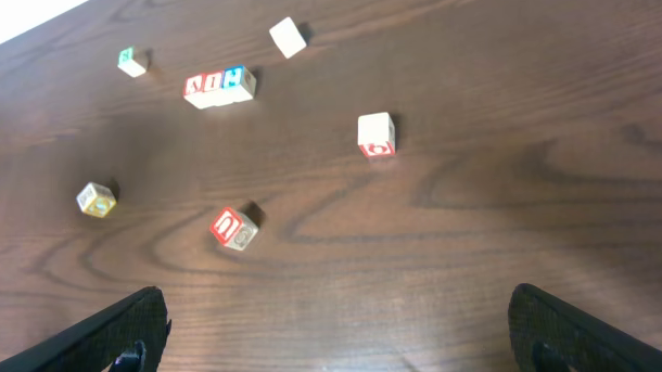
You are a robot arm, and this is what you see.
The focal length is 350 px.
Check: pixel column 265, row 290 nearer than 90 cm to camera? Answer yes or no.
Yes
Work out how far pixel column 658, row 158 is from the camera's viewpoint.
Around 26.4 cm
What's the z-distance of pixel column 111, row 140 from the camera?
Around 52.5 cm
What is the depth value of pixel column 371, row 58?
Around 39.7 cm
